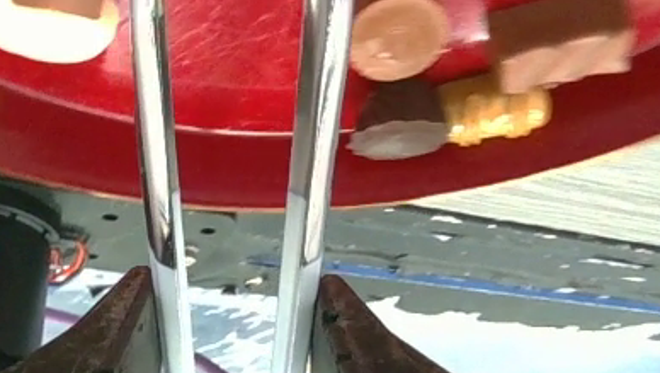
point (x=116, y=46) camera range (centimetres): 20.7
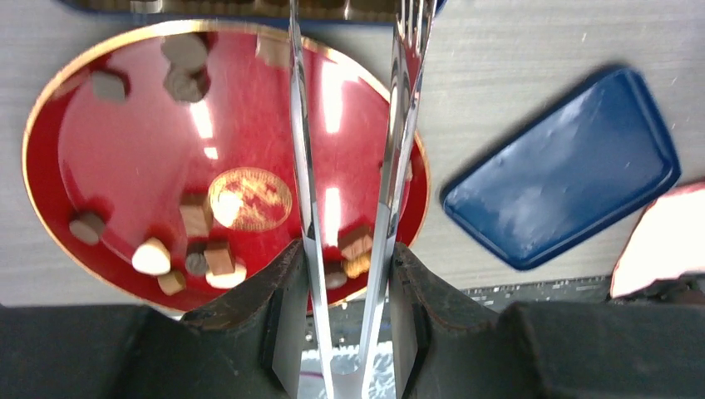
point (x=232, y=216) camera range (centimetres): 32.1
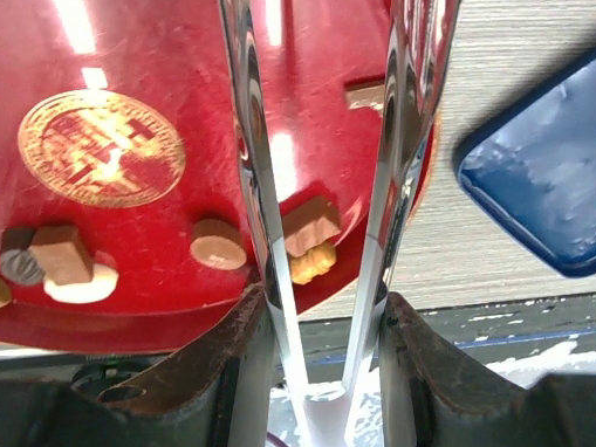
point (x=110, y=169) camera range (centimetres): 25.0
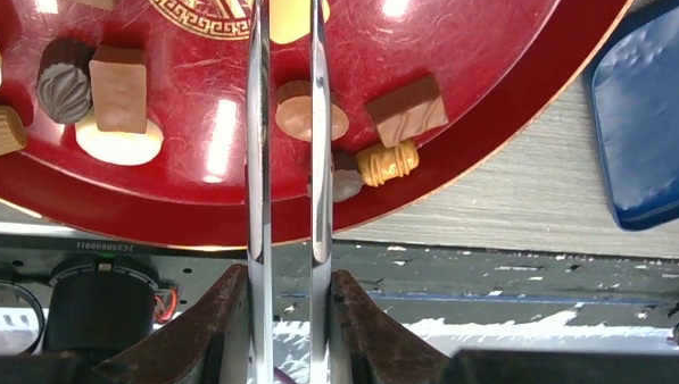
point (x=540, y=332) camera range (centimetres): 49.5
